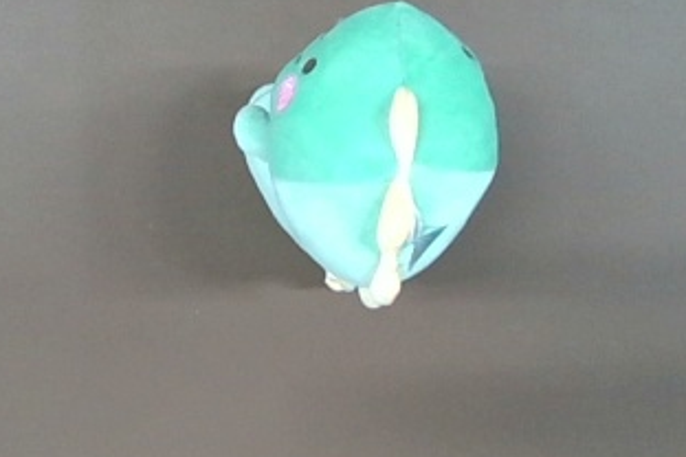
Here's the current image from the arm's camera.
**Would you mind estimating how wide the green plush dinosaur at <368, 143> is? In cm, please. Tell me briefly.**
The width across the green plush dinosaur at <368, 143> works out to 11.2 centimetres.

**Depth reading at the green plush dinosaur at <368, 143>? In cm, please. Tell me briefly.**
The distance from the camera to the green plush dinosaur at <368, 143> is 35.1 centimetres.

